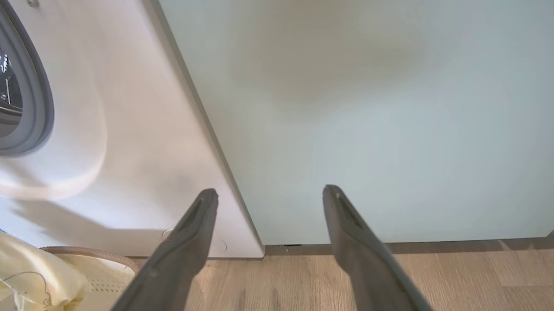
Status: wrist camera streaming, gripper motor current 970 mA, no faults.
Input: How far does the pale green cabinet seen at 383,104 sit from the surface at 284,191 in cm? A rough figure will do. Spell it out.
Output: Fifteen centimetres.
Input: How far does the camera sit from the surface at 121,6 in cm? A rough figure will do. Spell it out.
Output: Eighteen centimetres.
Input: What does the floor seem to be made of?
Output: Wood or wood-look planks
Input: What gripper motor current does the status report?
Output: 970 mA
Input: Need to know if the surface at 230,85 is further from the camera than the surface at 379,171.
Output: No.
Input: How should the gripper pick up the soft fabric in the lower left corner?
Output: Pinch a fold and lift slowly
Input: Checking: how far is the pale green cabinet seen at 383,104 from my camera right now in cm? A rough figure will do. Spell it out.
Output: Twenty-two centimetres.
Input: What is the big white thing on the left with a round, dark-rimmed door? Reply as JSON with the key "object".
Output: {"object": "front-loading washing machine"}
